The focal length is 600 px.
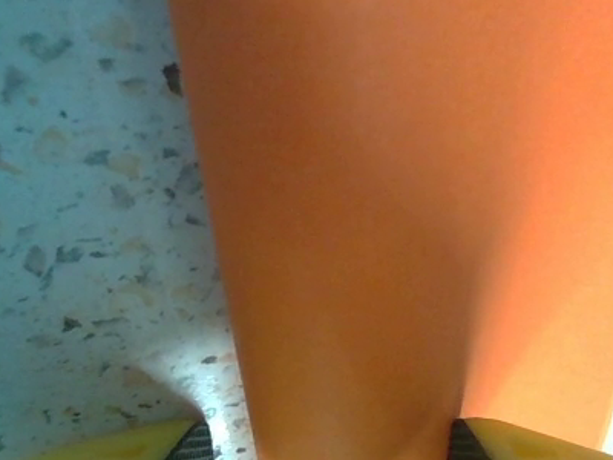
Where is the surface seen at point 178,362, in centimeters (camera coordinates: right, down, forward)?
(-1.8, 1.9, 8.4)

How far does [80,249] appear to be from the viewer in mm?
70

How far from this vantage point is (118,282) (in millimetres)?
74

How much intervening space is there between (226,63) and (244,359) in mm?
43

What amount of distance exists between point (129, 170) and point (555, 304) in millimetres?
78

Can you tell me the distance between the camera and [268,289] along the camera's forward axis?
77 millimetres

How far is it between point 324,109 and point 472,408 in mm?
65

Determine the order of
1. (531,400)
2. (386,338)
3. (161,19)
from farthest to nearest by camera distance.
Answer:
(531,400) → (386,338) → (161,19)

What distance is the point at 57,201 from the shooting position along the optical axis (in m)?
0.066

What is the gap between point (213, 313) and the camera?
0.082 meters

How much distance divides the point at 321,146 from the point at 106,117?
0.079 ft

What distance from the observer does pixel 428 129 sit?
7.5 cm

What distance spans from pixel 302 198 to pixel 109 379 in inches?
1.42

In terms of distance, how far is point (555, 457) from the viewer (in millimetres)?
73

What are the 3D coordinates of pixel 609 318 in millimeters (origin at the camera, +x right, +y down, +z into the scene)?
(62, 18, 121)

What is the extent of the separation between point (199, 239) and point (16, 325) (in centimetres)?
2.4

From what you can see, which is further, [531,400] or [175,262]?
[531,400]

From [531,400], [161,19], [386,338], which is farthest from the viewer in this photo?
[531,400]

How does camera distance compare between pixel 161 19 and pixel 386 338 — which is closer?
pixel 161 19

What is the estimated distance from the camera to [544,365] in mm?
115

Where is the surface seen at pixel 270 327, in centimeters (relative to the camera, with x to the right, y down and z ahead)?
(-0.5, 1.3, 8.0)

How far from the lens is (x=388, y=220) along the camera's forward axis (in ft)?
0.257
